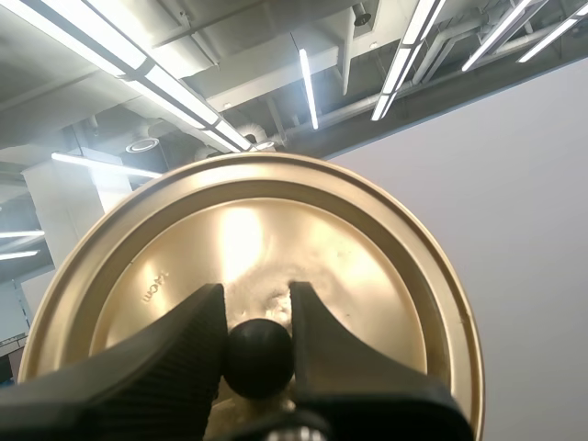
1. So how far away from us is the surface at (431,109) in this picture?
5295 mm
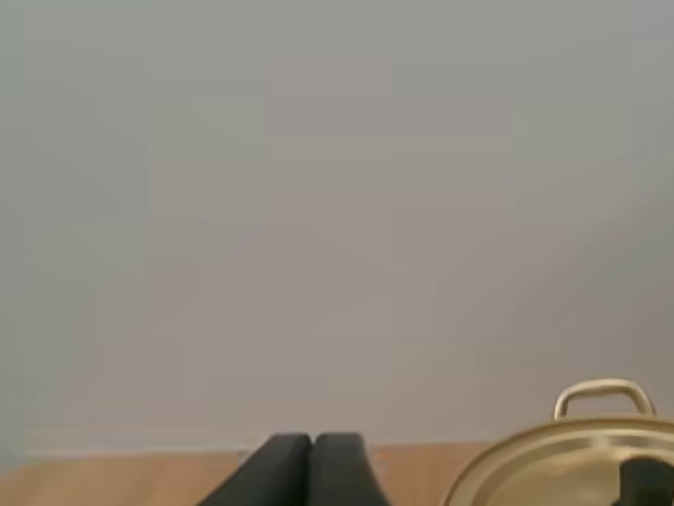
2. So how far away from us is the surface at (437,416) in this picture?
510 mm
